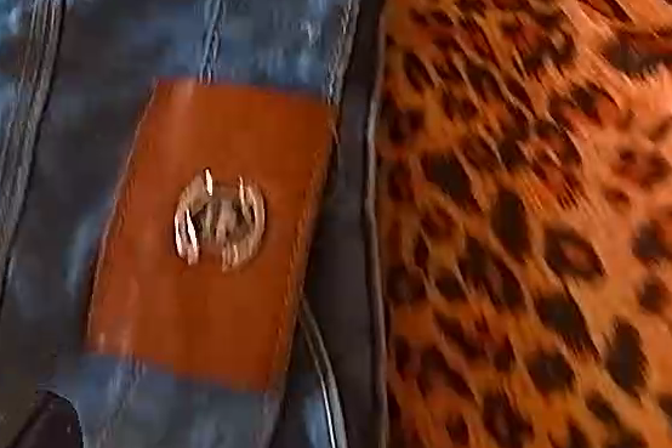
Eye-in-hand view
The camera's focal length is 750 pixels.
Input: Lit by the same flash from equal distance, which of the round metal emblem or the pants seen at <114, 181> would block more of the light?
Output: the pants
Input: If a camera's view just spans the round metal emblem, would the pants seen at <114, 181> at that same distance fit inside it too?
Output: no
